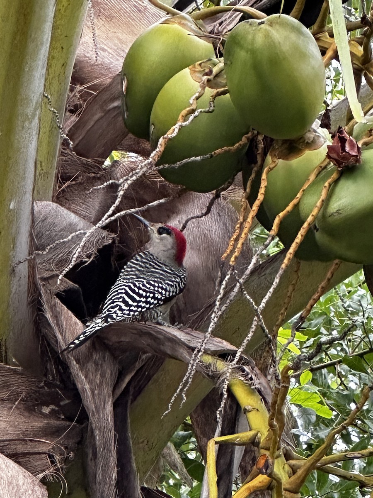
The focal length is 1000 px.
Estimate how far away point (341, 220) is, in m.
1.56
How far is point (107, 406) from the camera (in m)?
1.98
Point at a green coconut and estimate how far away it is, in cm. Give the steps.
Position in the image: (198, 130)
Endpoints: (190, 67), (204, 191)
Size in pixels = sqrt((204 - 190)^2 + (191 - 67)^2) = 125 px
Real size ≈ 21.0 cm
Distance = focal length * real size / size in pixels = 1000 * 21.0 / 125 = 168.0 cm
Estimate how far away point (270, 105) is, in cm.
156.7
